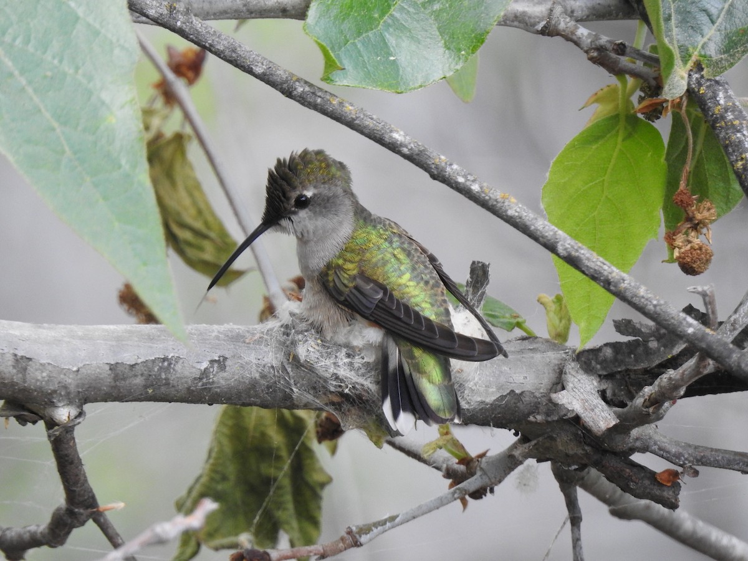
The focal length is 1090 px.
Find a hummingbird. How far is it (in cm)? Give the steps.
Location: (371, 285)
Endpoints: (277, 160), (459, 414)
Span in pixels = √((459 - 277)² + (414 - 160)²) = 312 px
Real span ≈ 5.8 cm
Depth = focal length · real span / span in pixels = 1090 · 5.8 / 312 = 20.3 cm
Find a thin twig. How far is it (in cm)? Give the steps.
Location: (218, 169)
Endpoints: (135, 30), (283, 302)
Span in pixels = √((283 - 135)² + (302 - 30)²) = 310 px
Real span ≈ 5.9 cm
Depth = focal length · real span / span in pixels = 1090 · 5.9 / 310 = 20.7 cm
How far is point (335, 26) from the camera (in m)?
0.131
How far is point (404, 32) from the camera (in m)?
0.134
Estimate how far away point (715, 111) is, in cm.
14.8
